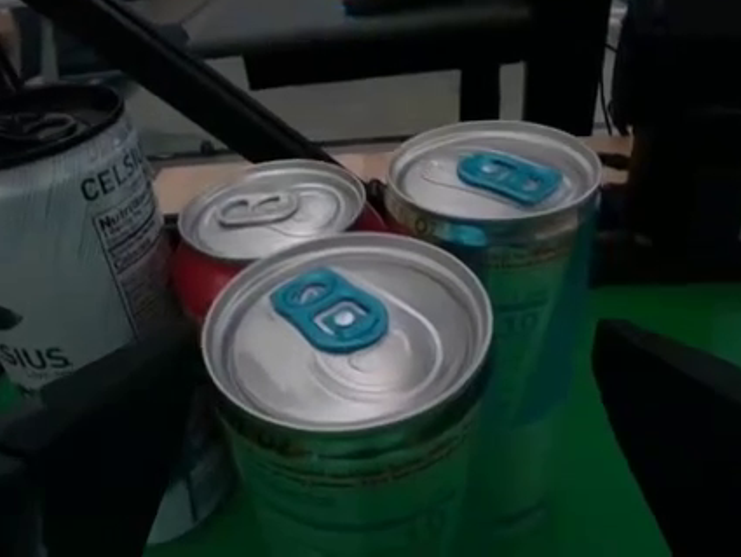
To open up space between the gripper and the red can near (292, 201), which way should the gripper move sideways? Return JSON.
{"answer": "right"}
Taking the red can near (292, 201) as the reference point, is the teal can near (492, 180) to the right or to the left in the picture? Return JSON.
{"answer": "right"}
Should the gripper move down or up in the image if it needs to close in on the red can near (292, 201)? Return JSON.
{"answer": "up"}
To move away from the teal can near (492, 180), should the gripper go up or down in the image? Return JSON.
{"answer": "down"}
